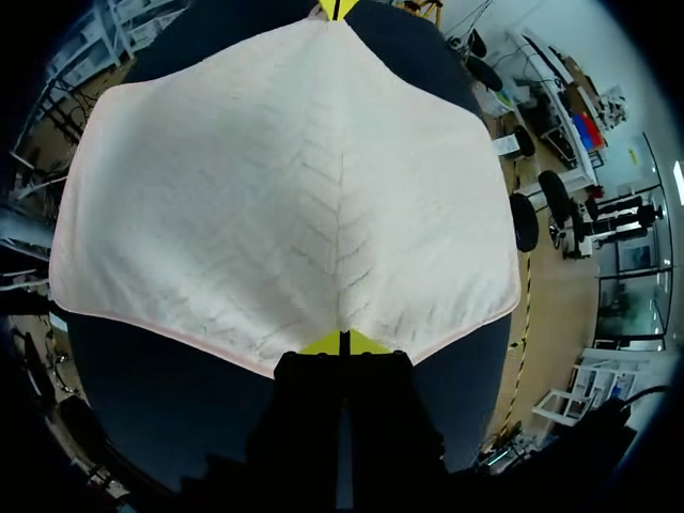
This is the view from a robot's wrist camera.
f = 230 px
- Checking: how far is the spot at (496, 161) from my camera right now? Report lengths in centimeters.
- I'd estimate 29.8 cm.
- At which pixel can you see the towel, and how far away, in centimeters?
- (298, 191), 21.0 cm
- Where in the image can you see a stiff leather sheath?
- I can't tell, because I don't see any stiff leather sheath.
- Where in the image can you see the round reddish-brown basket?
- I'd need a view that shows the round reddish-brown basket, and this one doesn't.
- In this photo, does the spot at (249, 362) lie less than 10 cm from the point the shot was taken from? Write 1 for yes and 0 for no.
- 0
